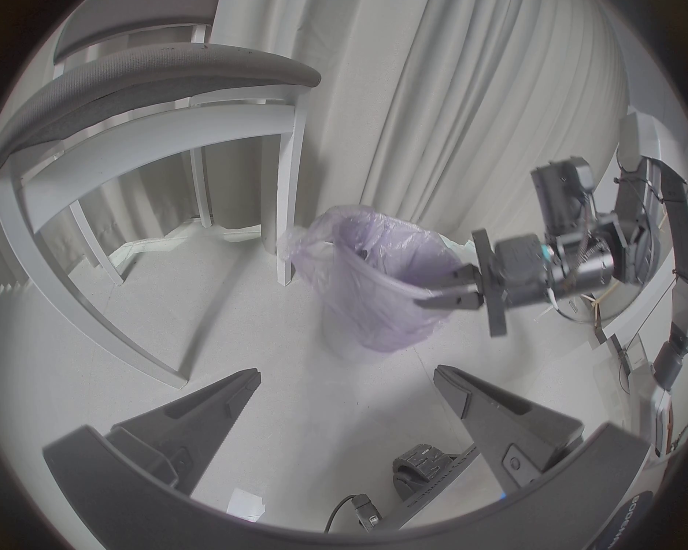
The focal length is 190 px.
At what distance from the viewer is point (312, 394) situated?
0.325m

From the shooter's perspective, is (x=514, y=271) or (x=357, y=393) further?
(x=357, y=393)

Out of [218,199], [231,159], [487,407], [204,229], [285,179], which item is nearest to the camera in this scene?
[487,407]

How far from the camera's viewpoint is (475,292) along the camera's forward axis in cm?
17.0

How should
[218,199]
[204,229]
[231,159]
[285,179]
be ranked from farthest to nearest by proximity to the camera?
1. [204,229]
2. [218,199]
3. [231,159]
4. [285,179]

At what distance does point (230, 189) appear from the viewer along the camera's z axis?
1.475 ft

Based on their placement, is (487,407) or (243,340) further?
(243,340)

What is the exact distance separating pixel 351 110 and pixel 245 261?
476 millimetres

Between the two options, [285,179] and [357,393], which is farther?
[357,393]

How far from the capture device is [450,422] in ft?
1.071

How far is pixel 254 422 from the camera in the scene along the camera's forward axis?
0.863 feet

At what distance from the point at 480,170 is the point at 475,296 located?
2.440ft

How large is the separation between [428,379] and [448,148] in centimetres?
59.8

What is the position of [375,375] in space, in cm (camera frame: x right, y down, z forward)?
(6.9, 21.8, 38.1)

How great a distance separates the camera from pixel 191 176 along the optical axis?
16.90 inches

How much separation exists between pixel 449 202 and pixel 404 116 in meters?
0.454

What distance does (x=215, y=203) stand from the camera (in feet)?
1.566

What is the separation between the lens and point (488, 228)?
855mm

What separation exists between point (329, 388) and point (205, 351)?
267 mm

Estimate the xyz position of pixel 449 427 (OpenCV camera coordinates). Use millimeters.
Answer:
(239, 343, 319)

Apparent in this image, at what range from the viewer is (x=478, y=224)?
0.772m

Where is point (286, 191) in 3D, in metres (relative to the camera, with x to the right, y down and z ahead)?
(-0.097, -0.141, 0.298)

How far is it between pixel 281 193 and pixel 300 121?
0.405 feet
